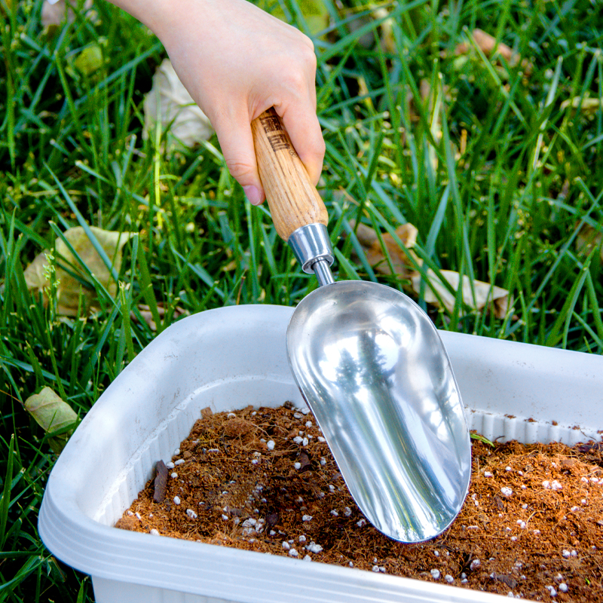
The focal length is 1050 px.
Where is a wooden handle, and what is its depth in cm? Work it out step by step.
Position in the image: (284, 177)
Edge pixels: (261, 114), (302, 225)
Apparent size = sqrt((302 - 261)**2 + (225 - 114)**2) = 118 px
Physical size ~ 6.4 cm
Distance = focal length * physical size / apparent size = 1050 * 6.4 / 118 = 56.9 cm
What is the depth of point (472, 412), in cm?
60.8
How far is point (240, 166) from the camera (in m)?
0.568
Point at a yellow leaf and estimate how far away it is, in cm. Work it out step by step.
Position in the image: (88, 259)
Edge pixels: (29, 289), (132, 233)
Apparent size = sqrt((132 - 29)**2 + (289 - 233)**2) = 117 px
Physical size ~ 8.5 cm
Distance = focal length * physical size / apparent size = 1050 * 8.5 / 117 = 76.3 cm
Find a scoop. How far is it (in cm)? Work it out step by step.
Position in the image: (369, 368)
Edge pixels: (261, 114), (439, 531)
Apparent size = sqrt((439 - 261)**2 + (531 - 114)**2) = 453 px
Physical size ~ 24.3 cm
Distance = focal length * physical size / apparent size = 1050 * 24.3 / 453 = 56.3 cm
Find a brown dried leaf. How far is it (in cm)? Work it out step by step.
Position in the image: (468, 299)
Edge pixels: (411, 280), (508, 302)
Apparent size = sqrt((508 - 411)**2 + (302 - 280)**2) = 99 px
Physical size ~ 7.1 cm
Distance = focal length * physical size / apparent size = 1050 * 7.1 / 99 = 75.3 cm
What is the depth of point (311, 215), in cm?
56.1
